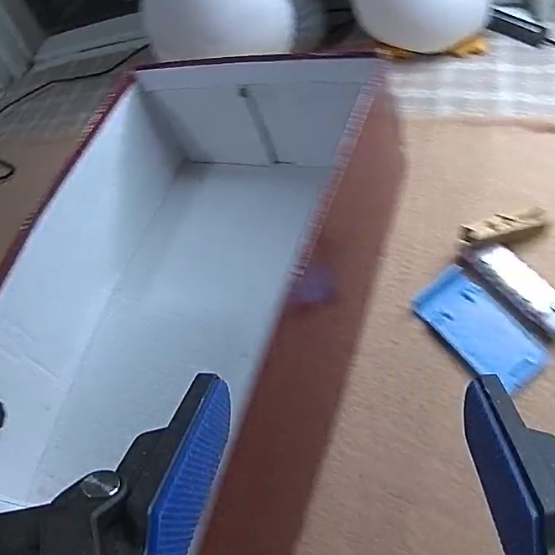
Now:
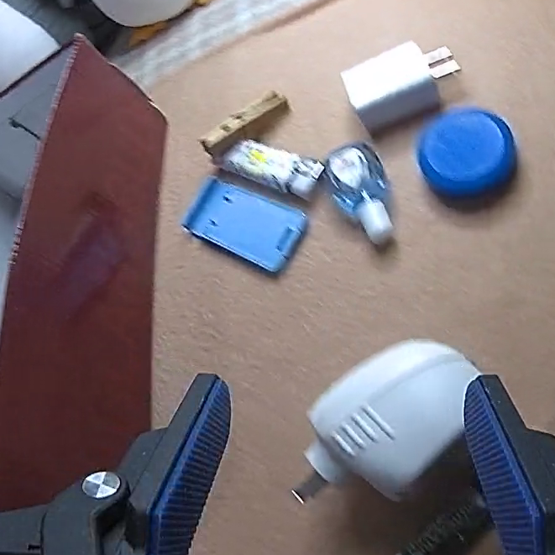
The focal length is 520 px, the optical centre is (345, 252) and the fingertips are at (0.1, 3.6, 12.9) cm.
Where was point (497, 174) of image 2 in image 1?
out of view
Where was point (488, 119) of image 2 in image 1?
out of view
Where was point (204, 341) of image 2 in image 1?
[404, 433]
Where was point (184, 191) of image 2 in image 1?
[416, 263]
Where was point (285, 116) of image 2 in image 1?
[541, 235]
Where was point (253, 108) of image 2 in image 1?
[520, 218]
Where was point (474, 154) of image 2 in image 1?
out of view
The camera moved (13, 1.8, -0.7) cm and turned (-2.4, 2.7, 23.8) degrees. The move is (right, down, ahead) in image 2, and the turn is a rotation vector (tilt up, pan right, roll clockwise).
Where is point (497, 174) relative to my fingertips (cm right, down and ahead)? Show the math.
Same point in image 1: out of view, so can't triangulate
Depth ≈ 23.9 cm
Right of the camera ≈ 7.3 cm
Down from the camera ≈ -3.7 cm
Offset = (right, down, depth) − fingertips = (7.3, -3.7, 23.9) − (0.1, 3.6, 12.9) = (7.2, -7.3, 11.0) cm
Would closing now pinch that exact spot? no
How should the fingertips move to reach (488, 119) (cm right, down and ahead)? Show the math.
Same point in image 1: out of view, so can't triangulate
Depth ≈ 25.0 cm
Right of the camera ≈ 7.2 cm
Down from the camera ≈ -6.7 cm
Offset = (right, down, depth) − fingertips = (7.2, -6.7, 25.0) − (0.1, 3.6, 12.9) = (7.1, -10.3, 12.1) cm
Would closing now pinch that exact spot? no
